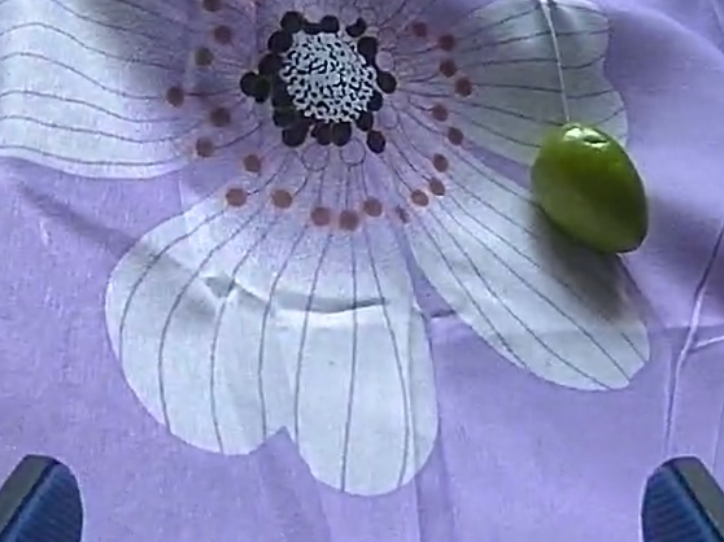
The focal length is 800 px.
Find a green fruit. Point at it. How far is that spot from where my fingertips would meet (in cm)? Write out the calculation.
Where the fingertips would meet: pixel (370, 462), depth ≈ 13.1 cm
Green fruit: pixel (588, 187), depth ≈ 23.9 cm
Ahead = object depth − fingertip depth = 23.9 − 13.1 = 10.8 cm
Right of the fingertips ≈ 6.7 cm
Down from the fingertips ≈ -5.6 cm
Total distance = √(ahead² + right² + down²) = √(10.8² + 6.7² + (-5.6)²) = 13.9 cm
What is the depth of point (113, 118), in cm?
20.3
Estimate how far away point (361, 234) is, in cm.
22.5
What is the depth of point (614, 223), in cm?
24.0
